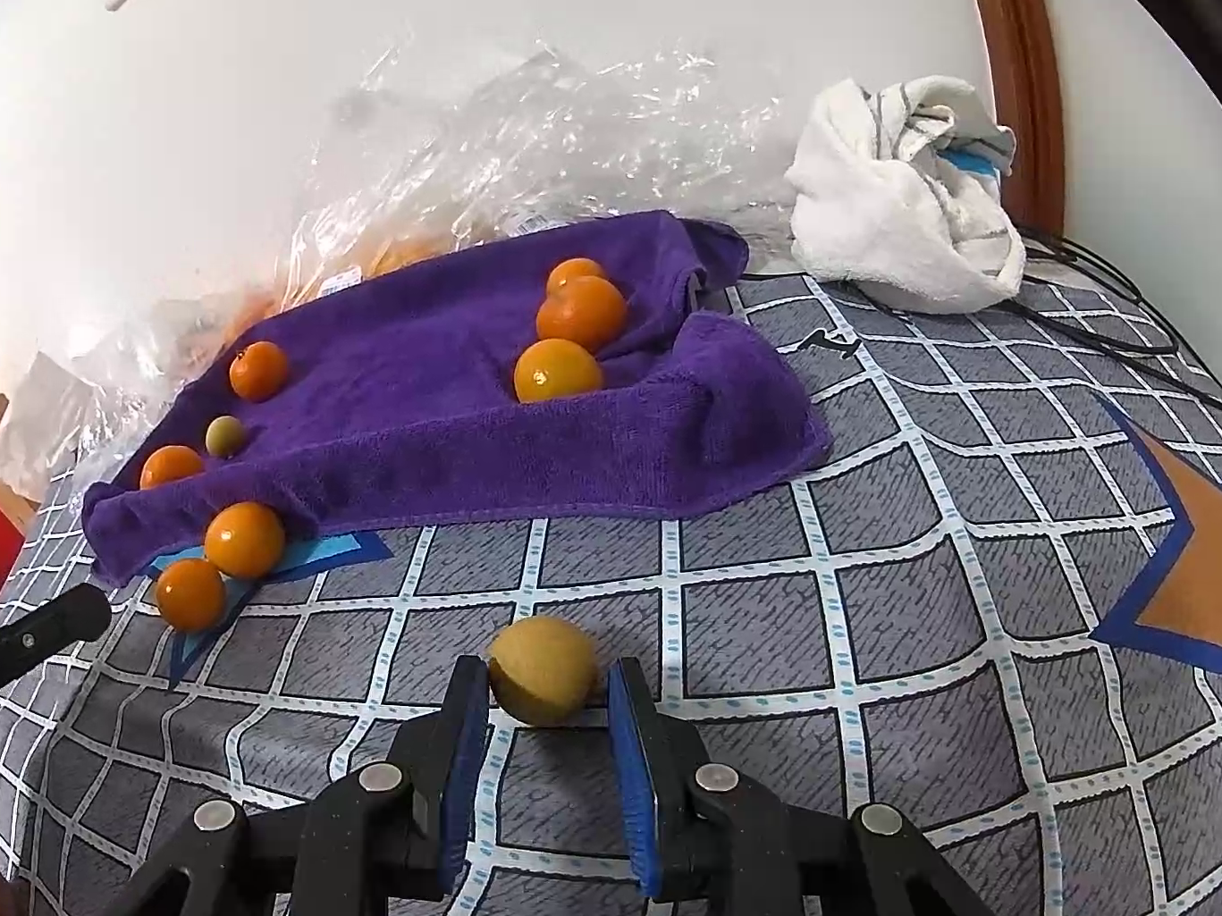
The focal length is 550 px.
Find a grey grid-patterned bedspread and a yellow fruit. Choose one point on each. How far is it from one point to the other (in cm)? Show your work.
Grey grid-patterned bedspread: pixel (895, 640), depth ≈ 11.5 cm
Yellow fruit: pixel (542, 668), depth ≈ 11.8 cm
Difference in the image plane ≈ 8.7 cm
Depth difference = 11.8 - 11.5 = 0.3 cm
Total distance = sqrt(difference in the image plane^2 + depth difference^2) = sqrt(8.7^2 + 0.3^2) = 8.7 cm
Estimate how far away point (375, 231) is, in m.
0.409
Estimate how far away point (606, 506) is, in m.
0.174
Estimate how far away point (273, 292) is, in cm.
45.1
